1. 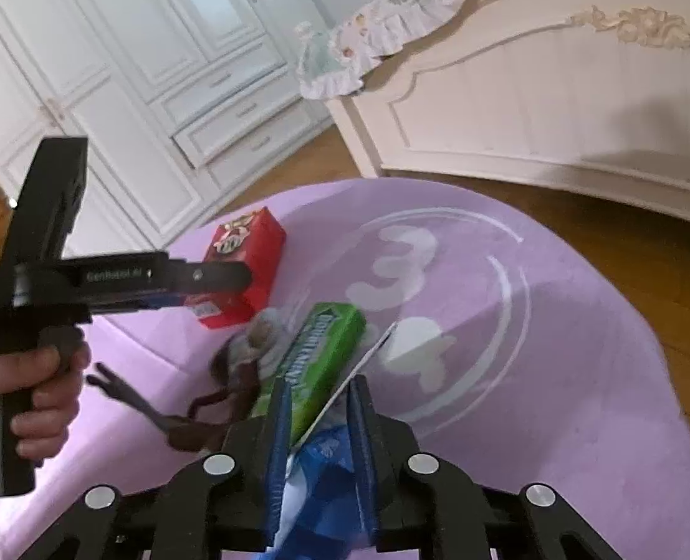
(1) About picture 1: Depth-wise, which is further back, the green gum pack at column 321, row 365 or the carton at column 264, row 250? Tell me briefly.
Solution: Probably the carton.
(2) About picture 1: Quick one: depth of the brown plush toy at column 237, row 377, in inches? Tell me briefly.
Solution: Looks like 7.8 inches.
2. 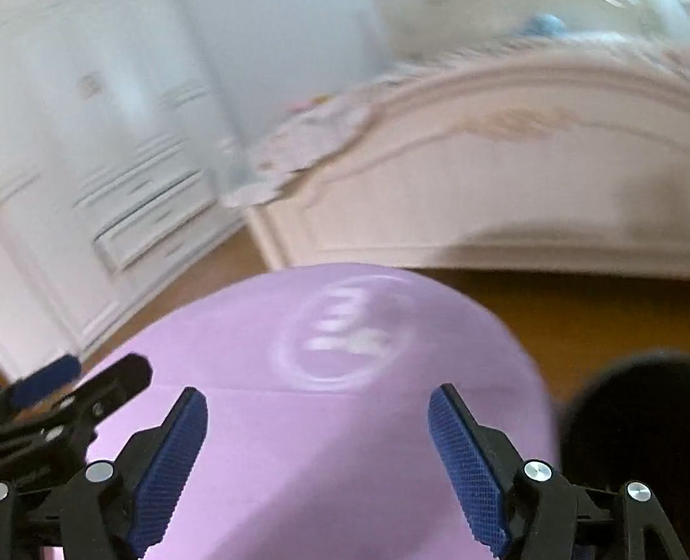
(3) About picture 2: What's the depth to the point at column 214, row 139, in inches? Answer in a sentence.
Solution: I'd say 98.0 inches.
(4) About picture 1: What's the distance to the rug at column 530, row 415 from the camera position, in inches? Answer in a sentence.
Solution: The rug at column 530, row 415 sits about 5.0 inches away.
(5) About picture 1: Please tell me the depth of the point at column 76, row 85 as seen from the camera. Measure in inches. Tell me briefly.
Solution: Around 55.6 inches.
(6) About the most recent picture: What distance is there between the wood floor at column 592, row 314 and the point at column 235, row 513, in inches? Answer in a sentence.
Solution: It comes to 42.0 inches.
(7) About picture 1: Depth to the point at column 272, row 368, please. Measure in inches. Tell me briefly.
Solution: Maybe 7.6 inches.
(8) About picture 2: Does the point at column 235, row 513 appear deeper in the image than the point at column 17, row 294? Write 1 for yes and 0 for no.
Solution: 0
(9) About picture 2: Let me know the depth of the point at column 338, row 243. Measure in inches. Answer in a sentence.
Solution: It's roughly 52.5 inches from the lens.
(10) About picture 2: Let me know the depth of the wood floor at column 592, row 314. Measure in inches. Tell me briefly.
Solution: Roughly 37.1 inches from the viewpoint.
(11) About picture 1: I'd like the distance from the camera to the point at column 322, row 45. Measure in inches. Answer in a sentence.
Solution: The depth is 37.0 inches.
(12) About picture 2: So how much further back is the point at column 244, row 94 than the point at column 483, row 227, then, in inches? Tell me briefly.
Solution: Around 61.1 inches, I think.
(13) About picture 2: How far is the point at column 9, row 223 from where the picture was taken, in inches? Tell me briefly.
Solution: Around 55.1 inches.
